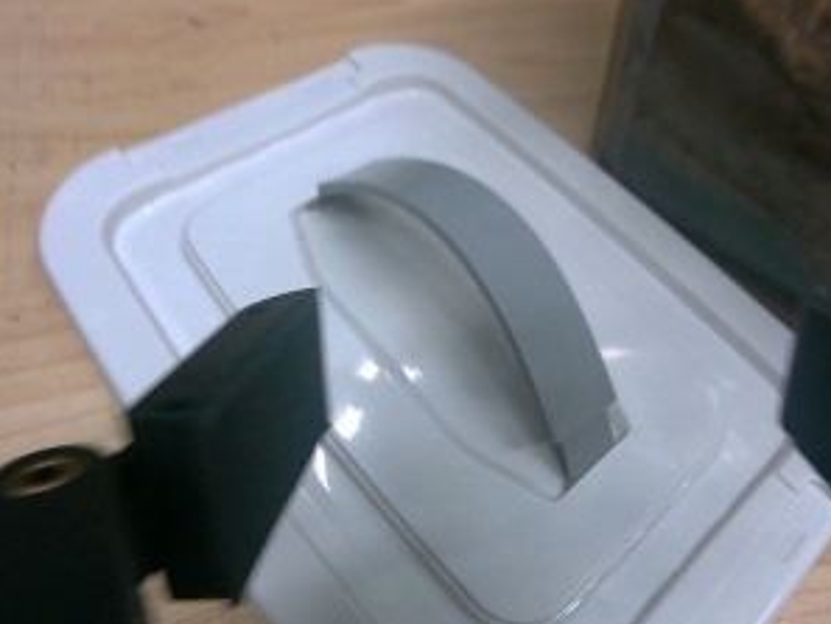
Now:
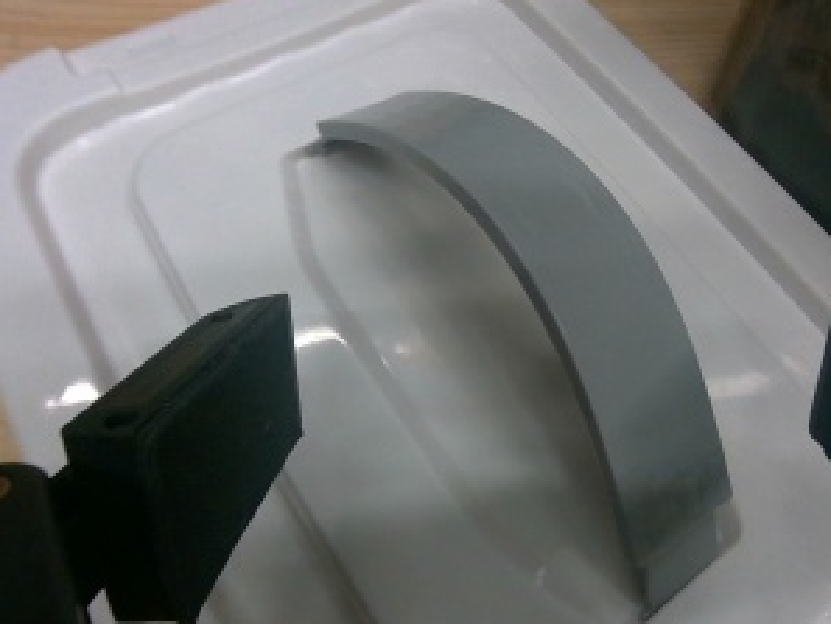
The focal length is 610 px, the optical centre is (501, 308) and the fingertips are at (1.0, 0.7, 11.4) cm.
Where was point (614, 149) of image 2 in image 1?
[525, 190]
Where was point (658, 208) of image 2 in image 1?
[560, 227]
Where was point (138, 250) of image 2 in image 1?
[194, 283]
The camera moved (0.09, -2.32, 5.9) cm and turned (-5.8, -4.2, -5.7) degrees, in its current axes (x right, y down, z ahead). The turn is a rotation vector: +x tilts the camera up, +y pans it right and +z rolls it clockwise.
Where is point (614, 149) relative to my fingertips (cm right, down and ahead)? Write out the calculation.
In image 1: (525, 190)
Lens distortion: small
Without the rotation = (525, 190) rotated by (5.8, 4.2, 5.7) degrees = (586, 129)
Parallax in x = 586 - 614 = -28 px
Pixels from centre = 586 - 501 = 85 px
Depth = (focal length × move right - pixels from centre × move ahead) / parallax = (610 × 0.09 - 85 × 5.9) / (-28) = (54.9 - 501.5) / (-28) = -446.6 / (-28) = 16.0 cm
Right of the camera = (x - centre x) × depth / focal length = (614 - 501) × 16.0 / 610 = 3.0 cm
Down from the camera = (y - centre y) × depth / focal length = (149 - 308) × 16.0 / 610 = -4.2 cm
Offset = (right, down, depth) - fingertips = (3.0, -4.2, 16.0) - (1.0, 0.7, 11.4) = (2.0, -4.9, 4.6) cm
Between the fingers? no
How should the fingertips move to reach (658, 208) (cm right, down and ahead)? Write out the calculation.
In image 1: (560, 227)
Lens distortion: small
Without the rotation = (560, 227) rotated by (5.8, 4.2, 5.7) degrees = (618, 171)
Parallax in x = 618 - 658 = -40 px
Pixels from centre = 618 - 501 = 117 px
Depth = (focal length × move right - pixels from centre × move ahead) / parallax = (610 × 0.09 - 117 × 5.9) / (-40) = (54.9 - 690.3) / (-40) = -635.4 / (-40) = 15.9 cm
Right of the camera = (x - centre x) × depth / focal length = (658 - 501) × 15.9 / 610 = 4.1 cm
Down from the camera = (y - centre y) × depth / focal length = (208 - 308) × 15.9 / 610 = -2.6 cm
Offset = (right, down, depth) - fingertips = (4.1, -2.6, 15.9) - (1.0, 0.7, 11.4) = (3.1, -3.3, 4.5) cm
Between the fingers? no
